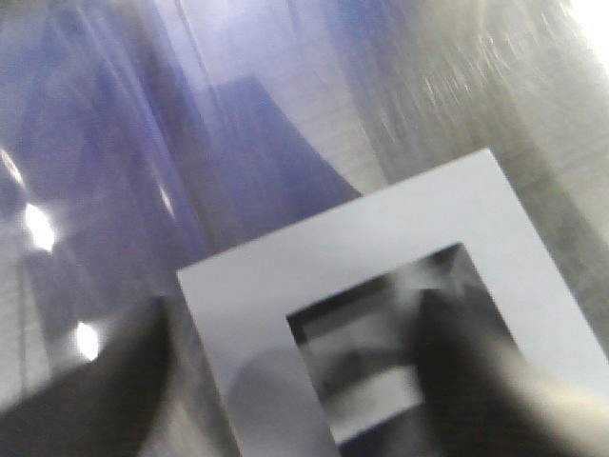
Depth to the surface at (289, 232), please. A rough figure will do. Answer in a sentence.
The surface at (289, 232) has a depth from the camera of 11 cm.
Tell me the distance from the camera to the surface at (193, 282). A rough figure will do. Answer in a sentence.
Looking through the camera, the surface at (193, 282) is about 11 cm away.
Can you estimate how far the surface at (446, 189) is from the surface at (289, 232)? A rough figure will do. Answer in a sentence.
As the crow flies, the surface at (289, 232) to the surface at (446, 189) is 4 cm.
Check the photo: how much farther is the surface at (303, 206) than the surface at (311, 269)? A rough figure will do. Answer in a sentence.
Behind the surface at (311, 269), at a greater camera distance, sits the surface at (303, 206), by 9 cm.
